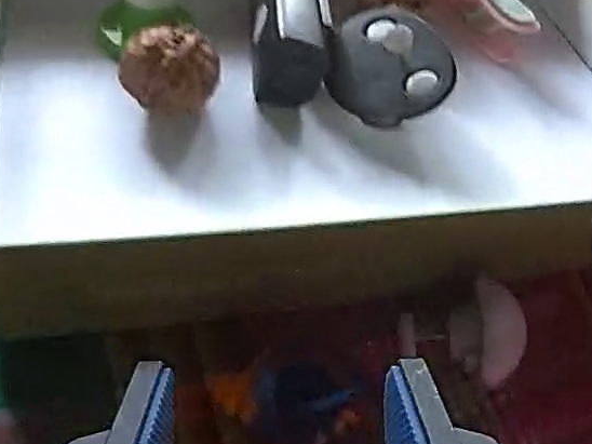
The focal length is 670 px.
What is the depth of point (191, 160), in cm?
18.5
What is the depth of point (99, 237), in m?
0.12
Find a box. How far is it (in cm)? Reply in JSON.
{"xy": [96, 213], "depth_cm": 16.7}
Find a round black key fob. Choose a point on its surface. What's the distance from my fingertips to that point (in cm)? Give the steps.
Where the fingertips would meet: at (277, 382), depth: about 13.1 cm
Round black key fob: at (390, 67), depth: about 20.4 cm
Forward = object depth - fingertip depth = 20.4 - 13.1 = 7.3 cm
Right of the fingertips: about 3.5 cm
Down from the fingertips: about -7.9 cm
Total distance = sqrt(forward^2 + right^2 + down^2) = sqrt(7.3^2 + 3.5^2 + (-7.9)^2) = 11.3 cm
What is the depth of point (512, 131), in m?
0.23
